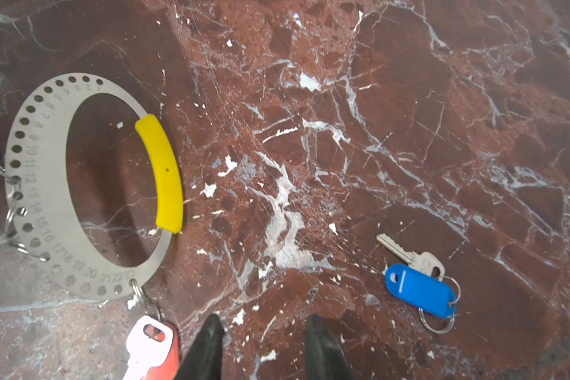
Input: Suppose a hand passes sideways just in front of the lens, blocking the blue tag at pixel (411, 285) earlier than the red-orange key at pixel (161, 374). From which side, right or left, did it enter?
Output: right
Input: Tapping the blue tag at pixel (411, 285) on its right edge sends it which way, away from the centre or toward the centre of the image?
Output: toward the centre
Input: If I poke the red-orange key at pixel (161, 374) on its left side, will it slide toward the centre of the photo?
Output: yes
